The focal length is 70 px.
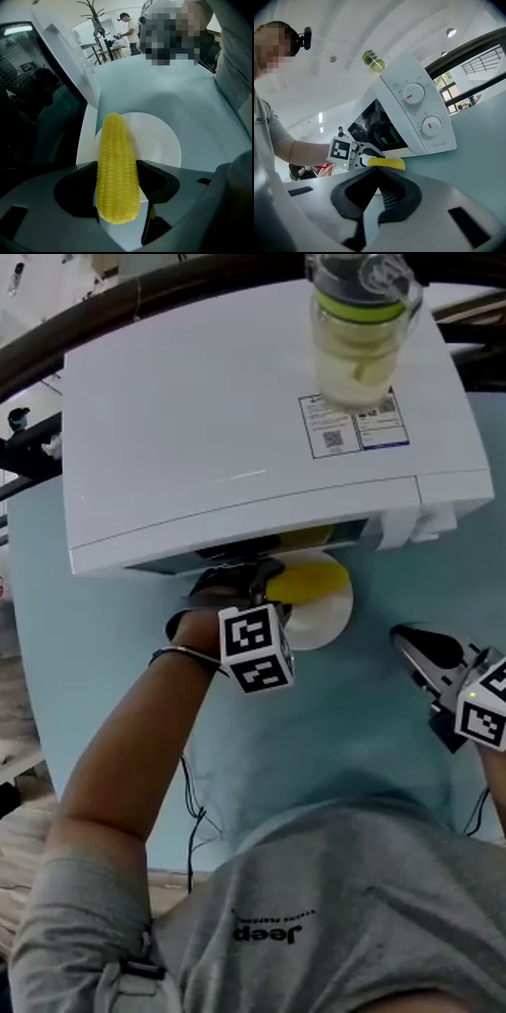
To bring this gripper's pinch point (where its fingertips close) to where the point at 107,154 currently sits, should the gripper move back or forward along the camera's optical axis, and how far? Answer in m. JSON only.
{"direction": "back", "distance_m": 0.023}

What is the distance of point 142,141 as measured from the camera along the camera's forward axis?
0.131 meters

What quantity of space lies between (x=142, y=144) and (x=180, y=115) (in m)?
0.109

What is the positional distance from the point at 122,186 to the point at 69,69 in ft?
0.588

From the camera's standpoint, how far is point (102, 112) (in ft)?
0.625

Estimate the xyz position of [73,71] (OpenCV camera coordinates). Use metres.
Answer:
(-0.088, -0.095, 0.090)

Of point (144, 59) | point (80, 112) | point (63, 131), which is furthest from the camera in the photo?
point (144, 59)

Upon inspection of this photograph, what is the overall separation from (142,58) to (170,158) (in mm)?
534

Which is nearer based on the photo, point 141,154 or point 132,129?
point 141,154

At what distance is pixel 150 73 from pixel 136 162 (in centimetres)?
31.5

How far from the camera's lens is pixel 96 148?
12.8 cm

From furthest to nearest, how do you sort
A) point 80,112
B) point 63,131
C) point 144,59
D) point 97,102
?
1. point 144,59
2. point 97,102
3. point 80,112
4. point 63,131

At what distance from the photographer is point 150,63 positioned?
1.008ft

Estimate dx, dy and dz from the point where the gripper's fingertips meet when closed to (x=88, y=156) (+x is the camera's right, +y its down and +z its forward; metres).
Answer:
(-0.055, 0.001, 0.001)

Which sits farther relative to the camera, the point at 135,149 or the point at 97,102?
the point at 97,102

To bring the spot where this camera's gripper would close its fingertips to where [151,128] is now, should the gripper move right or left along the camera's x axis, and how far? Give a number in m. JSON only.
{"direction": "right", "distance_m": 0.056}

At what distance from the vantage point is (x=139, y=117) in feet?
0.497

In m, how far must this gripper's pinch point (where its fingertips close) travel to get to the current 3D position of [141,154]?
0.036

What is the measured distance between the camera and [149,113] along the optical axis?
164 mm

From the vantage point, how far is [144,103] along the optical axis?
0.592 ft

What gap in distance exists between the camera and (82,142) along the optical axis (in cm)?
10.9

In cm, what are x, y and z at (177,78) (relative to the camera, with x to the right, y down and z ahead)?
(19.0, -16.9, 21.7)

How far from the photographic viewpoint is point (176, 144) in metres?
0.115

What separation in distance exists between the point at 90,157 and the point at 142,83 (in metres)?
0.254

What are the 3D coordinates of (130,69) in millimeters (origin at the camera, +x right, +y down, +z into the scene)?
(29, -269, 303)

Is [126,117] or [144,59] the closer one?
[126,117]

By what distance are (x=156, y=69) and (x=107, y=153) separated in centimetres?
36.1
